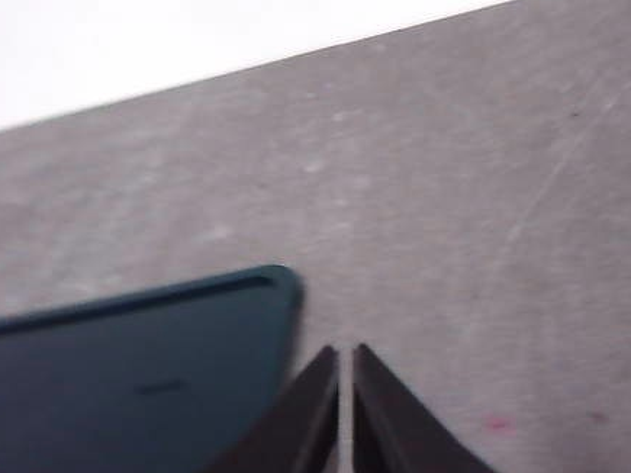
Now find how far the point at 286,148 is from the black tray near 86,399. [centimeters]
25.7 cm
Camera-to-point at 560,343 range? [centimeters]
28.0 cm
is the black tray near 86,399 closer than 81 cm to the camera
Yes
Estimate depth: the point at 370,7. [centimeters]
66.7 cm
